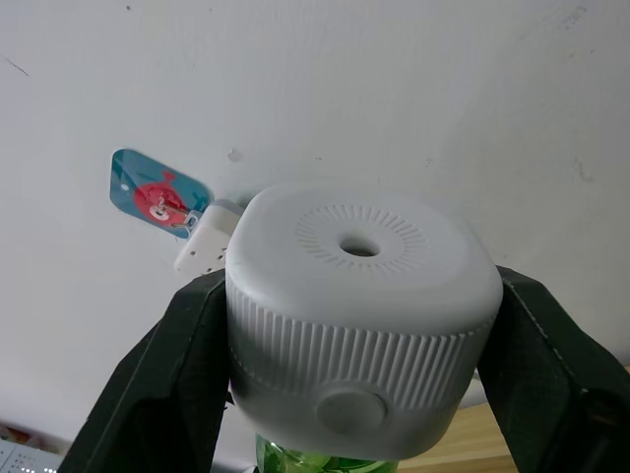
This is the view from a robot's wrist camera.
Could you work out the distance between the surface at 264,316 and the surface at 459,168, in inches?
7.3
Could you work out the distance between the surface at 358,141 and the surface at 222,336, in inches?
6.6
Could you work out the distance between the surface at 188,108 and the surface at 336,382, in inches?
8.2
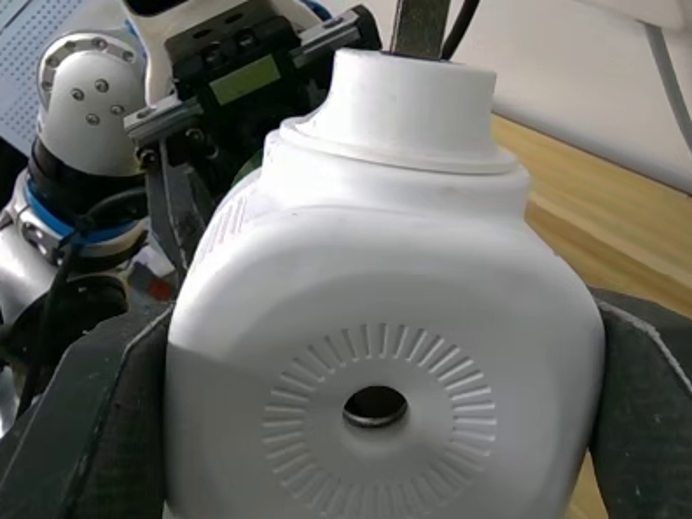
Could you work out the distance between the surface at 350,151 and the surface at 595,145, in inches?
17.7
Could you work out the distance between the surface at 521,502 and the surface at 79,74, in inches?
9.8
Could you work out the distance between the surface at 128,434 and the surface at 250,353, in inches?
0.7
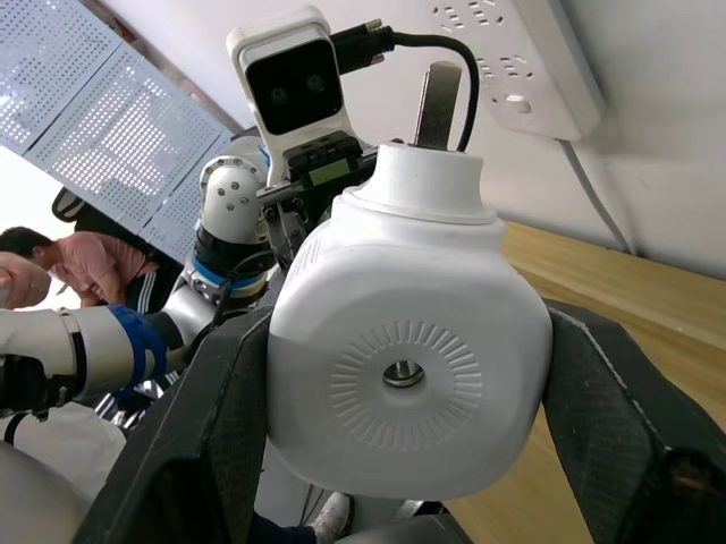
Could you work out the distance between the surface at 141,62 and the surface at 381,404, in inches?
50.1
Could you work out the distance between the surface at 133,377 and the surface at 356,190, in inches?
12.2
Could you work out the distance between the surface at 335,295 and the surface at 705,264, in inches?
15.7
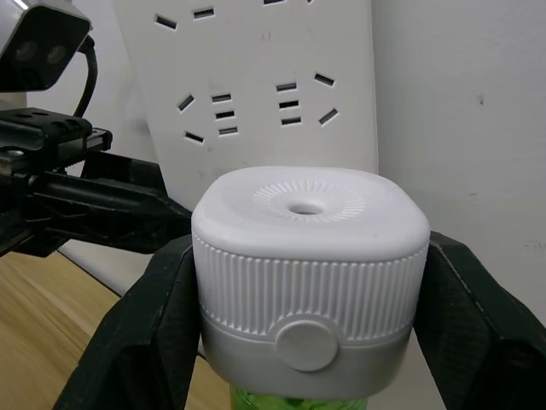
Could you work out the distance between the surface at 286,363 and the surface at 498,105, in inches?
4.7
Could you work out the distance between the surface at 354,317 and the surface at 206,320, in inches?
1.3
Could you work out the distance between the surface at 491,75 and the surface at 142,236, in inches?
5.6
